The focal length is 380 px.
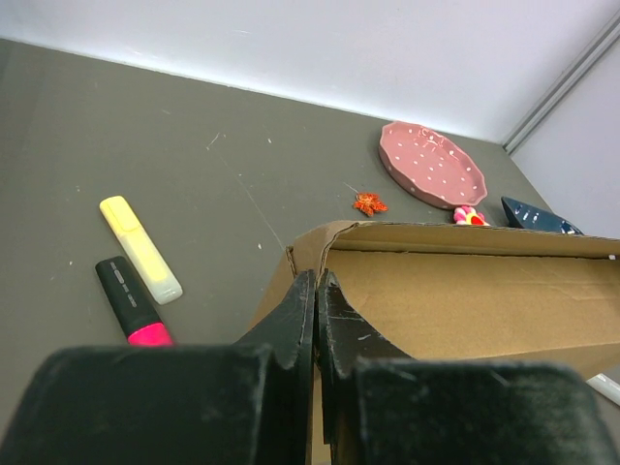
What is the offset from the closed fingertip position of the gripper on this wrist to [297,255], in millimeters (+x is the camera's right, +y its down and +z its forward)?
(-8, -10, 6)

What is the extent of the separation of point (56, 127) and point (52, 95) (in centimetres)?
5.5

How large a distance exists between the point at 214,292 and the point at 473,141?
0.644 metres

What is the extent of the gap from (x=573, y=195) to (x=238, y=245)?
67.6 cm

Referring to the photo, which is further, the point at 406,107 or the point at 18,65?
the point at 406,107

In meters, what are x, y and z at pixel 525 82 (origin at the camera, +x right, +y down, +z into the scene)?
(0.418, -0.299, 0.743)

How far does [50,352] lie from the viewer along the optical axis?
26.6 centimetres

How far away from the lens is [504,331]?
0.194 meters

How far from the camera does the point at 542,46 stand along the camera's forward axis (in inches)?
26.90

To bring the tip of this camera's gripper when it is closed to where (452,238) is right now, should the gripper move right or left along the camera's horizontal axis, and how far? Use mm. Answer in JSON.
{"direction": "right", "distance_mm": 69}

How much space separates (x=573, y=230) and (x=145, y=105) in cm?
67.5

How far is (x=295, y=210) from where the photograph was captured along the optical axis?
1.478 feet

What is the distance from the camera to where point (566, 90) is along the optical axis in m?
0.745

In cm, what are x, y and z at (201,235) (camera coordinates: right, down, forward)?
(-11.2, 0.2, 37.7)

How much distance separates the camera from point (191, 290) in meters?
0.337

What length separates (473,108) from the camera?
30.04 inches

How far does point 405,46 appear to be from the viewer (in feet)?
2.031

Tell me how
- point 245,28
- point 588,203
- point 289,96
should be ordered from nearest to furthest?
point 245,28 → point 289,96 → point 588,203

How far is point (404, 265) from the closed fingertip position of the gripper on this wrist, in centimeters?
6.6

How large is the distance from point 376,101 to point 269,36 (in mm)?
230

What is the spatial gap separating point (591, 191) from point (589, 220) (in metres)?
0.054

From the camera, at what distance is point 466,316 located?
0.190m

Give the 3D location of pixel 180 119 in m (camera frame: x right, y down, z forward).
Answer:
(-0.170, -0.144, 0.477)

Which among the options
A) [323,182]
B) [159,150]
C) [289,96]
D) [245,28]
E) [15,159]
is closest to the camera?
[15,159]

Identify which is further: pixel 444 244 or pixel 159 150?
pixel 159 150

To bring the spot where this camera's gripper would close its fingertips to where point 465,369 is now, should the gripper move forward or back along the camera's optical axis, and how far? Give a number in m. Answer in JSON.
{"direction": "back", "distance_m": 0.116}

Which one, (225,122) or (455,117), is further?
(455,117)
